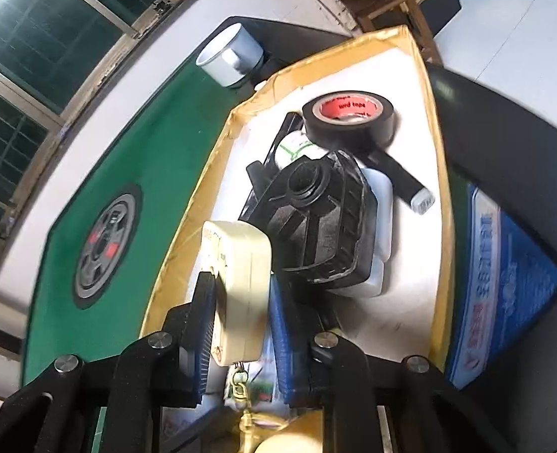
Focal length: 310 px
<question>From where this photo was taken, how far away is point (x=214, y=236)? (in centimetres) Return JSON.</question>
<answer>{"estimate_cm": 12.6}</answer>
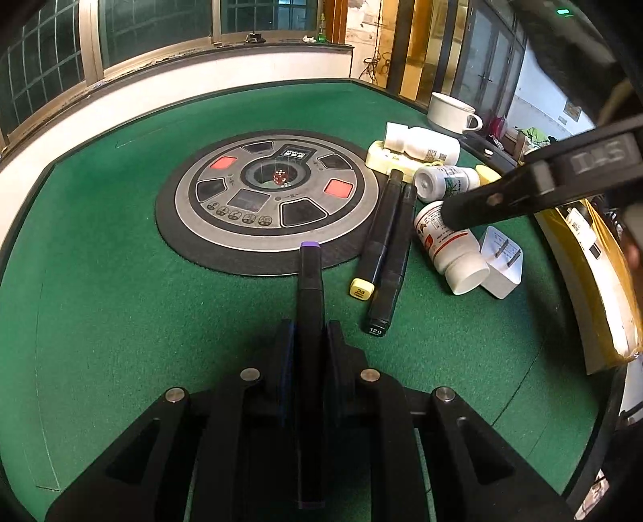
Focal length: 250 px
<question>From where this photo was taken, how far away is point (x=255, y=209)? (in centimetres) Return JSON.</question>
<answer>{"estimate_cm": 18.8}</answer>
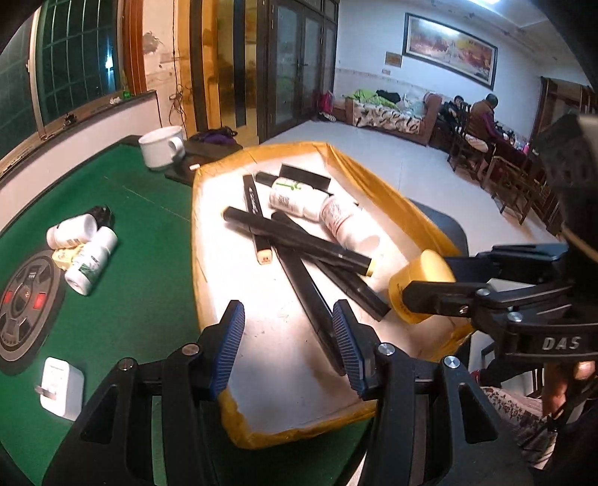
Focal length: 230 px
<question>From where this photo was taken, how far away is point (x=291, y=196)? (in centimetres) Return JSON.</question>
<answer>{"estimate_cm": 23.2}</answer>
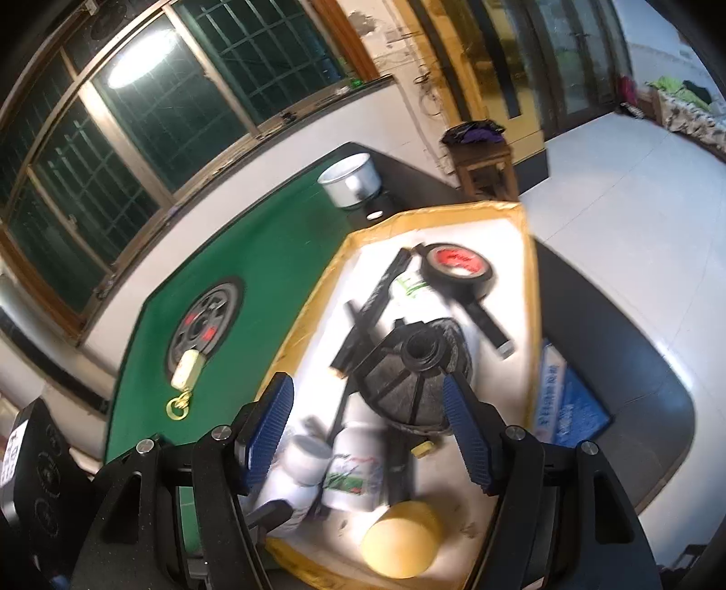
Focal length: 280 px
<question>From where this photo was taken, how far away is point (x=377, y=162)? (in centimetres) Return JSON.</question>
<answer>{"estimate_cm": 51.3}</answer>
